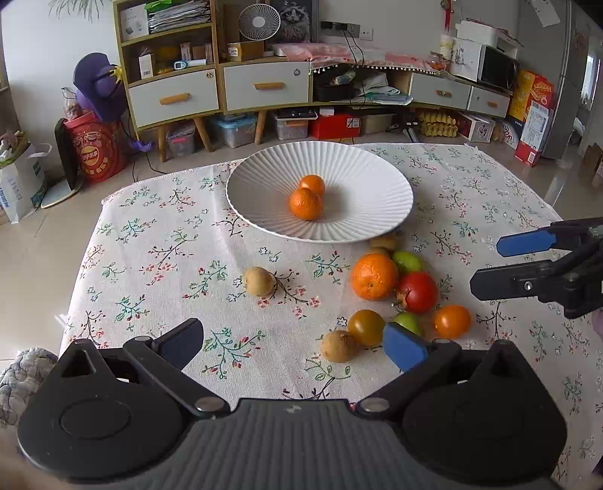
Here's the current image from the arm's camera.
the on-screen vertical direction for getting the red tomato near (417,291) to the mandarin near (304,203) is up
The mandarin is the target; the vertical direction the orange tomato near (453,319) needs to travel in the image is up.
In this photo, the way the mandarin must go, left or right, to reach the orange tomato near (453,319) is right.
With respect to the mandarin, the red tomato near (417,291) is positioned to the right in the frame.
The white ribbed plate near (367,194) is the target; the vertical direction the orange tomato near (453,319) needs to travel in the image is up.
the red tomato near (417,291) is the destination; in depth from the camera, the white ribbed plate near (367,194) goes closer
